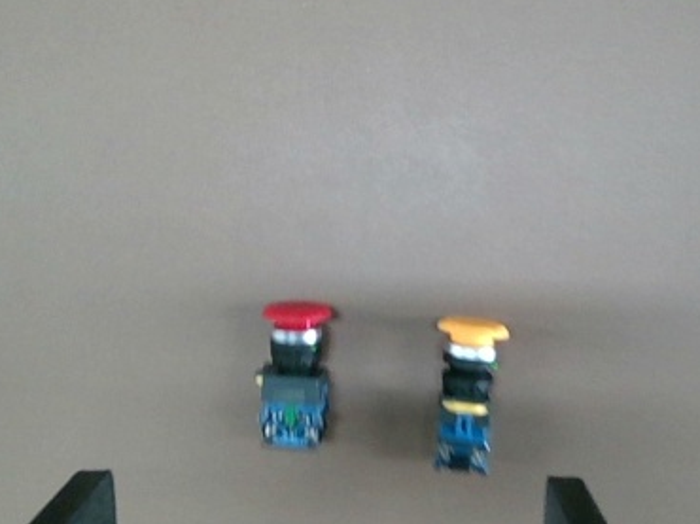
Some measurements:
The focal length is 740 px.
[request] teleop check: sideways distance from claw to the red cap at pixel (290, 314)? In cm, please. Reply in plain English.
[reply] Something like 3.9 cm left.
[request] how far away is the red cap at pixel (290, 314) from the camera in this shot
In cm, please. Reply in plain English.
[reply] About 40.3 cm.
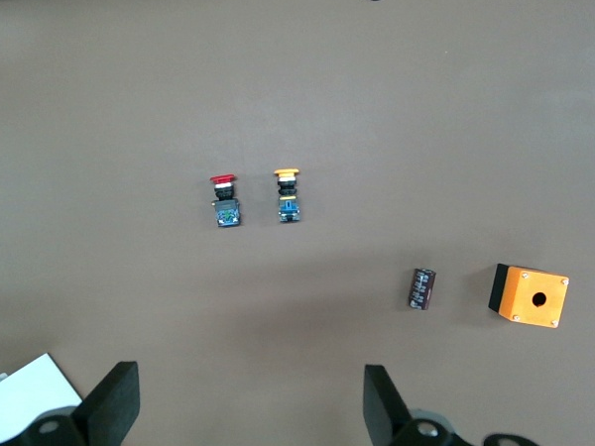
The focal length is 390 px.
[request] teleop check: sideways distance from claw to the red cap at pixel (221, 178)? In cm, please. Reply in plain English.
[reply] Something like 7.3 cm left.
[request] how far away is the red cap at pixel (221, 178) from the camera in this shot
In cm, please. Reply in plain English.
[reply] About 57.9 cm.
